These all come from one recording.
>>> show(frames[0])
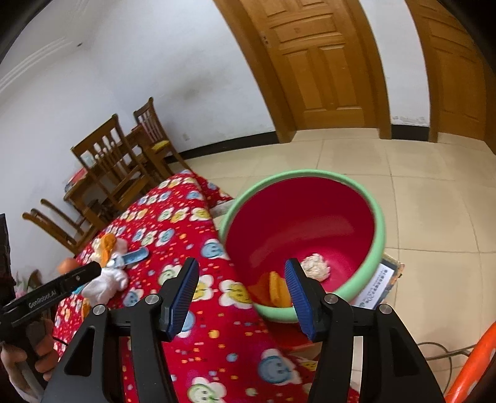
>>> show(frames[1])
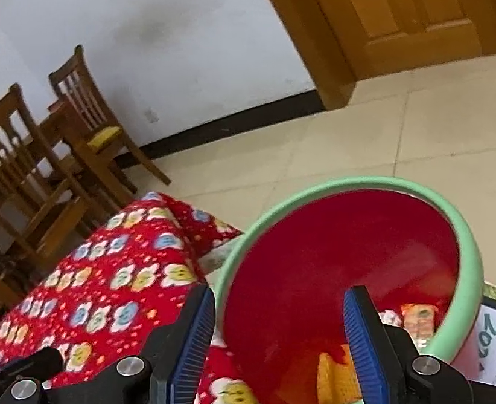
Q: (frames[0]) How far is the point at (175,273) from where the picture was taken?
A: About 22.8 cm
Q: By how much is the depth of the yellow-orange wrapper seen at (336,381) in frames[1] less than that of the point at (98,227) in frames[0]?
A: 66.8 cm
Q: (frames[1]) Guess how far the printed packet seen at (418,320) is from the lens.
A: About 42.0 cm
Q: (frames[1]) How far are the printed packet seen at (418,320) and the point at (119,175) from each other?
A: About 217.3 cm
